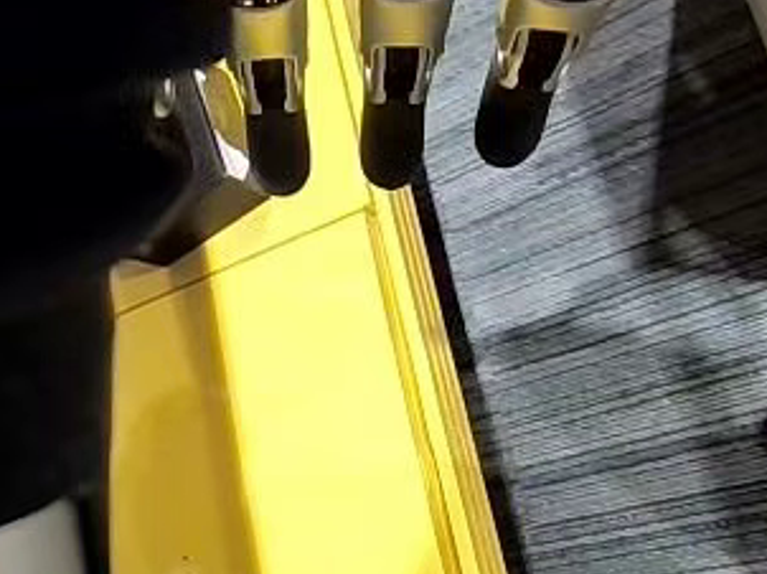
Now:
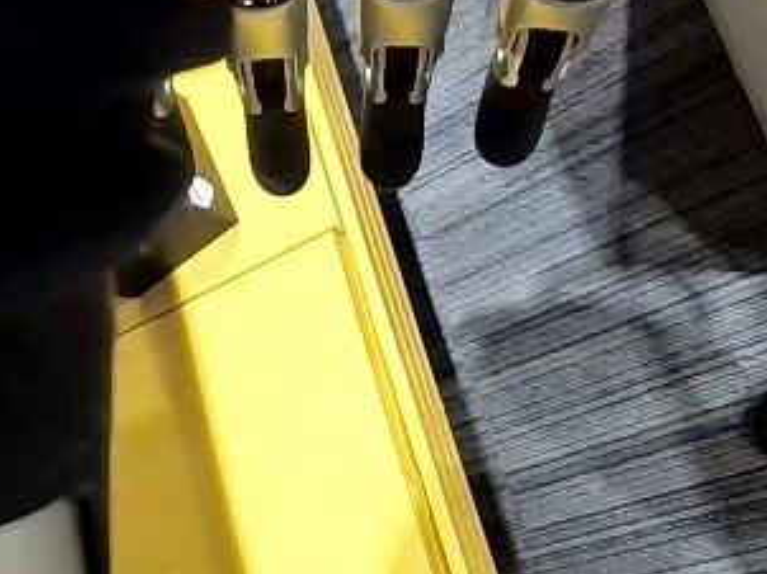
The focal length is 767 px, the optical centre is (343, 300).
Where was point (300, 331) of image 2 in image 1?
[326, 306]
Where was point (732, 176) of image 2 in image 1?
out of view
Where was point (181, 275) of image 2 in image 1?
[211, 247]
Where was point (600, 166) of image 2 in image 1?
[635, 168]
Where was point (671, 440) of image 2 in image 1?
[687, 445]
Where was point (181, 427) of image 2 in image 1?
[202, 393]
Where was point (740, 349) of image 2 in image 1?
[763, 358]
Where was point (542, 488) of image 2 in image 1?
[554, 485]
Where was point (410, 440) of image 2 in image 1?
[426, 420]
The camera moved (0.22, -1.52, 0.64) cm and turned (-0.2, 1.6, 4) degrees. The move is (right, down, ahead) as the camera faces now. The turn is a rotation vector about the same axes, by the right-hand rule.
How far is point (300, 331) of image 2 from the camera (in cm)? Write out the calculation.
In image 1: (326, 306)
Lens distortion: small
Corrected for the turn = (326, 306) rotated by (0.2, -1.6, -4) degrees = (305, 305)
Shift in y = 305 - 331 = -26 px
Pixels from centre = 305 - 300 = 5 px
Depth = (focal length * move down - pixels from centre * move ahead) / shift = (767 * (-1.52) - 5 * 0.64) / (-26) = (-1165.84 - 3.2) / (-26) = -1169.04 / (-26) = 45.0 cm
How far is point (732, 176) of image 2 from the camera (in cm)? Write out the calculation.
In image 1: out of view, so can't triangulate
Depth ~ 53.6 cm
